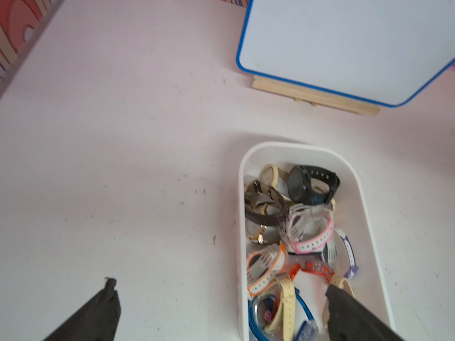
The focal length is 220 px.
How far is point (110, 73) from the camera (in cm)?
35.1
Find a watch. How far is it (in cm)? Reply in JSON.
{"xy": [302, 193], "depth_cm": 28.4}
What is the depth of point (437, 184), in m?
0.387
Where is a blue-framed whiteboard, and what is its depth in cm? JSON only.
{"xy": [363, 42], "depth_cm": 30.3}
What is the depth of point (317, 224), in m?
0.276
